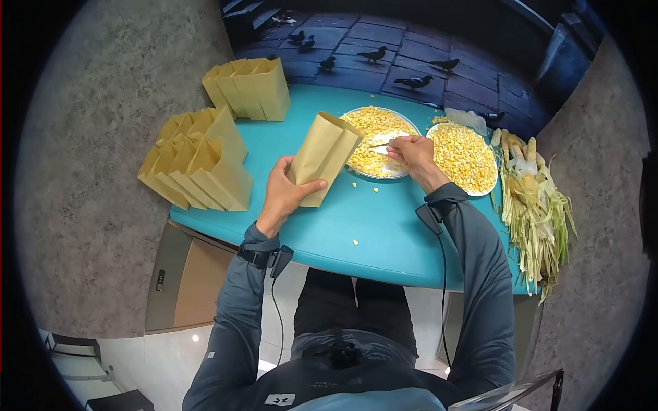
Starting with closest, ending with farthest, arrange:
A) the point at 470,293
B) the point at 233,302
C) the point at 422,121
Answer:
1. the point at 470,293
2. the point at 233,302
3. the point at 422,121

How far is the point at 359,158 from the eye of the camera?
1.672ft

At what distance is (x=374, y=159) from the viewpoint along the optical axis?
51.8 centimetres

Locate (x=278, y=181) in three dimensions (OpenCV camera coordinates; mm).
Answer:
(-107, -46, 383)

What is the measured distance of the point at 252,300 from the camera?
36.1 cm

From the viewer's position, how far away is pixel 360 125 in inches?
21.37

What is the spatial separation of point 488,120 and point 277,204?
0.75m

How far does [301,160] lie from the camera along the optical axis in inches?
15.21

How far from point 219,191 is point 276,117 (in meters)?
0.31

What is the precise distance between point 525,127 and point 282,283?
1334 mm

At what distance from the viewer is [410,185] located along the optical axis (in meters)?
0.51

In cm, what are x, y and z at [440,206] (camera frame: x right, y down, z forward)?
(20.6, 0.0, 38.1)

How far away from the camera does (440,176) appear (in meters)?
0.38

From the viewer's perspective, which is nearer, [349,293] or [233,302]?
[233,302]

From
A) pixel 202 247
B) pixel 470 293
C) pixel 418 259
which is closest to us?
pixel 470 293

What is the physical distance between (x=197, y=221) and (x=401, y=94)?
2.435ft

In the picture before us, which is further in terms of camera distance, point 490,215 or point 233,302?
point 490,215

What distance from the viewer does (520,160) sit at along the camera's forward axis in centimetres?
45.5

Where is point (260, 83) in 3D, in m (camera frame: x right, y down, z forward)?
(-0.194, -0.318, 0.456)

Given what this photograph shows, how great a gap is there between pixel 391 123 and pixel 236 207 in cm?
47.6

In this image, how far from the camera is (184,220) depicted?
48.9cm

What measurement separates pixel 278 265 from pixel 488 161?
1.989ft

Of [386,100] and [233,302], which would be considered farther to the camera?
[386,100]
